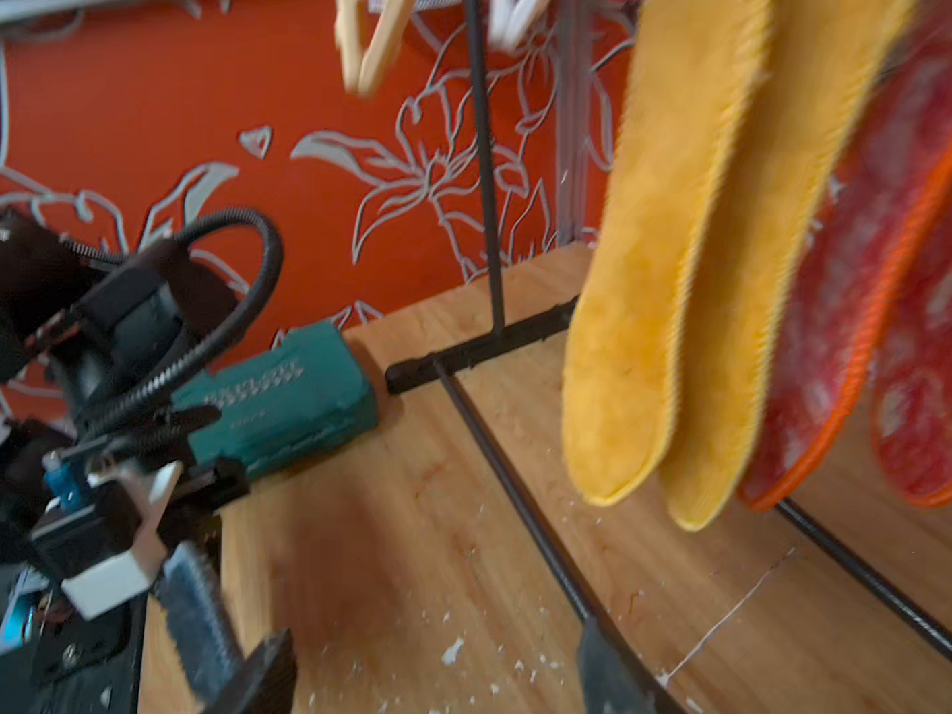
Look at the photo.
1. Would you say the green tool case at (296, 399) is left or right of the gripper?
left
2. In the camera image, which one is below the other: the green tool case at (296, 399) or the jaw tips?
the jaw tips
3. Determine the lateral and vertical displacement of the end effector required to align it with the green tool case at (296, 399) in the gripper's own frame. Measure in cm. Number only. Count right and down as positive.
(-16.0, 14.1)
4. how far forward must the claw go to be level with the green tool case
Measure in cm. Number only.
38.3
